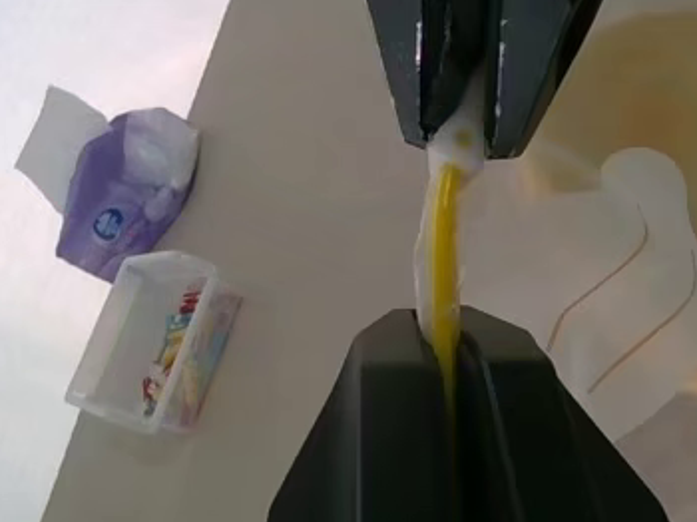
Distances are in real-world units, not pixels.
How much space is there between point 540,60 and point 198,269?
0.49 m

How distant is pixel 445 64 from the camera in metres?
0.08

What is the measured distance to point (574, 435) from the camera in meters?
0.07

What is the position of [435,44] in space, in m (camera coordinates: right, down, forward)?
(0.009, -0.023, 0.083)

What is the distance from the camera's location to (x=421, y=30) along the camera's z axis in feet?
0.27

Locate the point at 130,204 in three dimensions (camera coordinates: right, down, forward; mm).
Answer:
(-192, -50, 696)

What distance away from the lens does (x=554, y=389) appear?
0.232 ft

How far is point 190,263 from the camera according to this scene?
559mm

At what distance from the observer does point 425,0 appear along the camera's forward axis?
0.08 metres

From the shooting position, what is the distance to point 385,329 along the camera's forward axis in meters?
0.08

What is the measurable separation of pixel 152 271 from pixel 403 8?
0.56 metres

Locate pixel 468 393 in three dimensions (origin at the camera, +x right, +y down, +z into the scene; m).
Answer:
(0.011, 0.013, 0.075)

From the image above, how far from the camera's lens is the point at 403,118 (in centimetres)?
9.0

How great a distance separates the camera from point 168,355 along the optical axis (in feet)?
1.80
